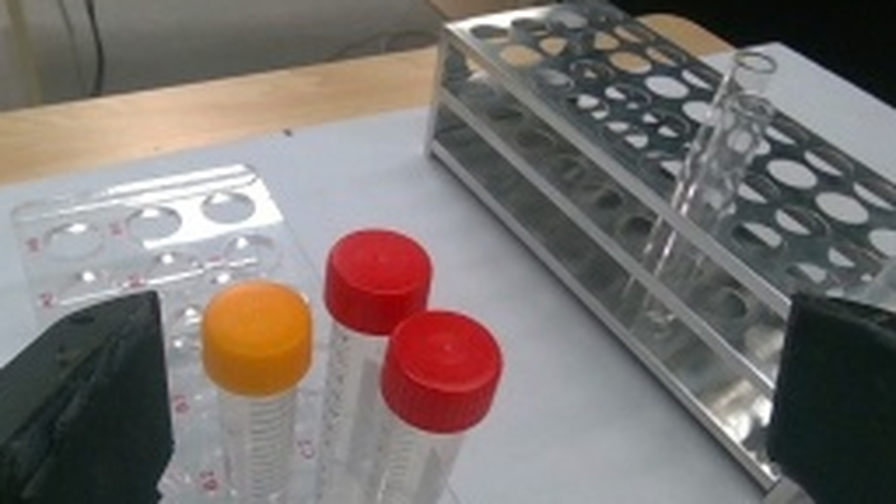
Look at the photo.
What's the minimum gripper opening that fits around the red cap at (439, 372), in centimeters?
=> 1.9 centimeters.
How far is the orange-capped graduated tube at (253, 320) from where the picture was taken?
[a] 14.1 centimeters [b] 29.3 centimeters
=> a
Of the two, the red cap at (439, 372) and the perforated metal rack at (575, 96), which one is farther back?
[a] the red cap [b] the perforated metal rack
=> b
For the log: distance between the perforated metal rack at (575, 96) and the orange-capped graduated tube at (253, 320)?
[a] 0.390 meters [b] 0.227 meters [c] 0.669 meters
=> b
